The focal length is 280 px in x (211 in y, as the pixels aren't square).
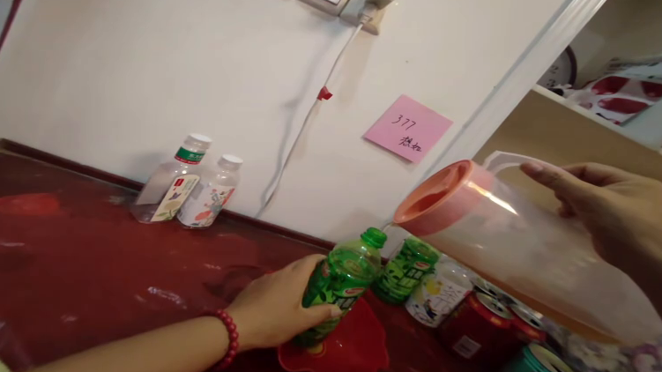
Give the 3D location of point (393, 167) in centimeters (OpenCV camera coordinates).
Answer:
(13.1, -5.6, 59.5)

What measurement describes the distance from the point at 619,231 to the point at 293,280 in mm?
298

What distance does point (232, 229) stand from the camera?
55.6cm

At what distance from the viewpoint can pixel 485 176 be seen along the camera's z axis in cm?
28.4

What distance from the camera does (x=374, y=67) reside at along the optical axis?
48.7 cm

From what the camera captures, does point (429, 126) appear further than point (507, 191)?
Yes

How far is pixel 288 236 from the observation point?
2.021 ft

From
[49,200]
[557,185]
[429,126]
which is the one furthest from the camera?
[429,126]

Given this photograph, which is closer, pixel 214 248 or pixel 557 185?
pixel 557 185

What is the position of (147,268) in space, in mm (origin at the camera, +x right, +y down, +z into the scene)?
(-245, 140, 392)

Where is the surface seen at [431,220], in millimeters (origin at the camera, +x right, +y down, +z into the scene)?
(92, 38, 280)

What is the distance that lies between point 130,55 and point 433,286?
747mm

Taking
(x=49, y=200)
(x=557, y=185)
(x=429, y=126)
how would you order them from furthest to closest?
1. (x=429, y=126)
2. (x=49, y=200)
3. (x=557, y=185)

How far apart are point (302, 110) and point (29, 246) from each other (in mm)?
455

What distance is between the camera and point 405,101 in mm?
536

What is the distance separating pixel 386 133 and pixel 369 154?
0.065 metres

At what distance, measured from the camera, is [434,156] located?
60.5cm

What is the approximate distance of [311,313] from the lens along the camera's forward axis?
342mm

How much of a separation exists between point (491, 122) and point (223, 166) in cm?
55.2

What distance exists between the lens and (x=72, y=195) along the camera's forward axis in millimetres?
456

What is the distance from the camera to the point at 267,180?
0.576 meters

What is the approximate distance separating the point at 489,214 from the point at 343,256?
21.1 centimetres
